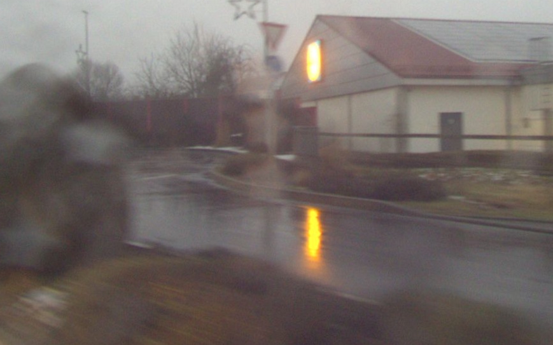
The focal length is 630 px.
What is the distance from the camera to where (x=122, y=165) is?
5.94 m

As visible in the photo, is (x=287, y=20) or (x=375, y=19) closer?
(x=287, y=20)

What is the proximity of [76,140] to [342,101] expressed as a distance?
29958 millimetres

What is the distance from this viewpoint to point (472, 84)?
27.6 meters

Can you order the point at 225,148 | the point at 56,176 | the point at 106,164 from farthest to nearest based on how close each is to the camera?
the point at 225,148, the point at 106,164, the point at 56,176

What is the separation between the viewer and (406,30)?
36963 millimetres

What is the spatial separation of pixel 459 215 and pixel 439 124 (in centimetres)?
1870

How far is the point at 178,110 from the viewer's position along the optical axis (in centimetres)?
3835

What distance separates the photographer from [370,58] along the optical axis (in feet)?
98.5

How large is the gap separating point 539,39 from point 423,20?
15232 mm

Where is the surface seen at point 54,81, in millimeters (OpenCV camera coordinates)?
(-2037, -821, 5888)

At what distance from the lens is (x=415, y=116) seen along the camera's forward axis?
27.5 m

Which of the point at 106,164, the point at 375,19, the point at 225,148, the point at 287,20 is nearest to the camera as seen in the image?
the point at 106,164

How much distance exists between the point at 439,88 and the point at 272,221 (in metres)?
9.57

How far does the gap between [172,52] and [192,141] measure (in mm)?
35728

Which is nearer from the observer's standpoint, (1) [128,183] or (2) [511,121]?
(1) [128,183]

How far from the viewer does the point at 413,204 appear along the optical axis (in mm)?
10795

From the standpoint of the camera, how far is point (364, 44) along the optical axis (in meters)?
32.5

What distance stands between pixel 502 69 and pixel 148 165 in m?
25.8

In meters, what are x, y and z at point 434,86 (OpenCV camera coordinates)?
(6.95, -3.67, 27.36)

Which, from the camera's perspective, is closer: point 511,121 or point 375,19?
point 511,121

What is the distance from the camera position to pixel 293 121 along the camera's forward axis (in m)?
25.8

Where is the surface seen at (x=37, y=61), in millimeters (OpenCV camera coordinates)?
(-2224, -1007, 5972)
